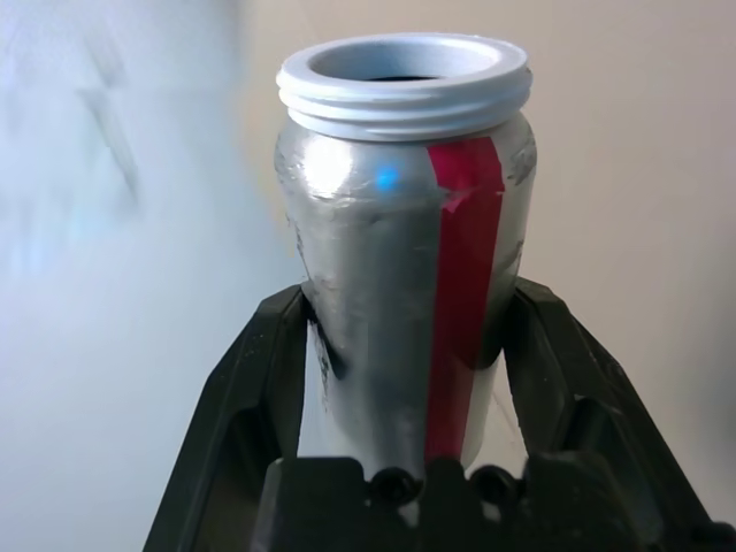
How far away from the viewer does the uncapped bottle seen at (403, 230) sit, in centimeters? roughly 7.9 cm
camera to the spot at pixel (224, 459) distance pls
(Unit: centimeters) roughly 7.2 cm
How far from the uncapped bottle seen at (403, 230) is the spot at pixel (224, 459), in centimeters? roughly 4.8 cm
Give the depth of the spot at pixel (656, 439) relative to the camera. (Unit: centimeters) roughly 6.8 cm
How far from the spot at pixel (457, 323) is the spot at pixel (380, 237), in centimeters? roughly 2.7 cm
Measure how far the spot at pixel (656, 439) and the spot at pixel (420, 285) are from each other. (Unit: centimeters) roughly 4.5 cm
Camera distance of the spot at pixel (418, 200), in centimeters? roughly 7.6 cm
